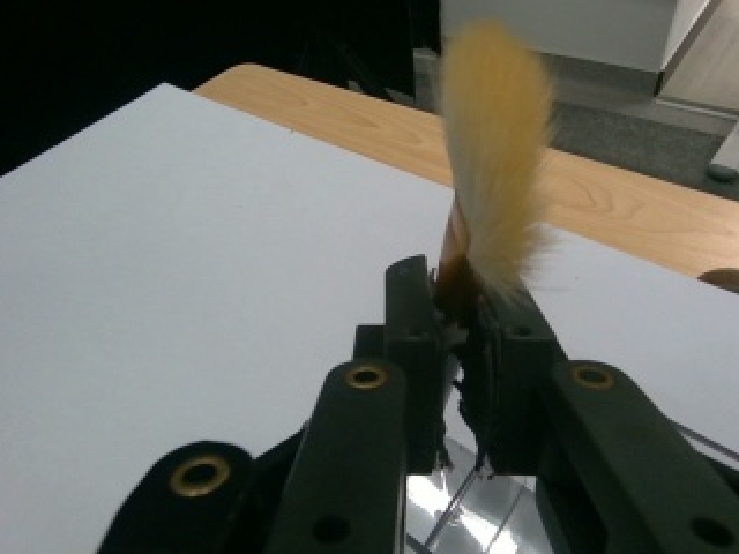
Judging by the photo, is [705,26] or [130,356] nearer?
[130,356]

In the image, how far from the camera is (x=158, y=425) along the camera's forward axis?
267 mm

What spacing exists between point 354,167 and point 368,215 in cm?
5.9

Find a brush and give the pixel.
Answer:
(493,174)

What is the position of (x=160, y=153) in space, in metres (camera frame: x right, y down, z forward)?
(-0.180, -0.107, 0.445)

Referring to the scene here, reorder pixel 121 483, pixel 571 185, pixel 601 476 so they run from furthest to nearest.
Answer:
pixel 571 185 > pixel 121 483 > pixel 601 476

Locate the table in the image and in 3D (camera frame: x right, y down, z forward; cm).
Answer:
(144, 264), at (-15.3, -0.9, 35.2)

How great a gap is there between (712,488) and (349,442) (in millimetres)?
39

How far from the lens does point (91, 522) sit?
239 mm

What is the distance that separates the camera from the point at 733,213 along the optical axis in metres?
0.317

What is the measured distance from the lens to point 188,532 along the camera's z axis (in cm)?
5.1

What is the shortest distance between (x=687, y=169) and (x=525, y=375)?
153.6 cm

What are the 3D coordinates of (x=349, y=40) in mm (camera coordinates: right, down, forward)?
(-55, -687, 1456)

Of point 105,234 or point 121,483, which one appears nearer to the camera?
point 121,483

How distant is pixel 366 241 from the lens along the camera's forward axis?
33.0 cm

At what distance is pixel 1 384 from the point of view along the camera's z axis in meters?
0.304

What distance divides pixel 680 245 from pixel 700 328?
8.3cm

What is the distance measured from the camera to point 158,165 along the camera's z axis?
43.3cm

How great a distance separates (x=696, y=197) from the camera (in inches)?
13.08
